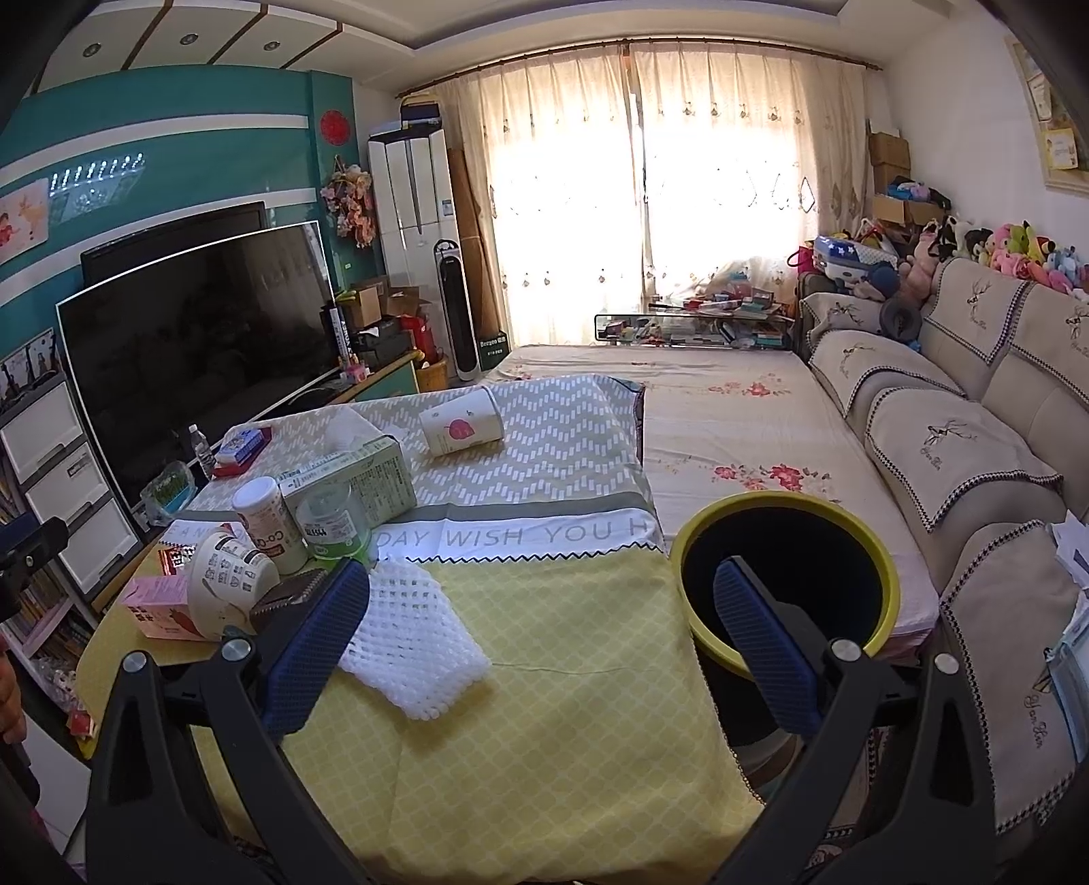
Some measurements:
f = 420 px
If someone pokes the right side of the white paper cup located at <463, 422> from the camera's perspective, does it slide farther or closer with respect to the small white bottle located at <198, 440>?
Closer.

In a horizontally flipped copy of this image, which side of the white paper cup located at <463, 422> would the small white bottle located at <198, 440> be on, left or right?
Right.

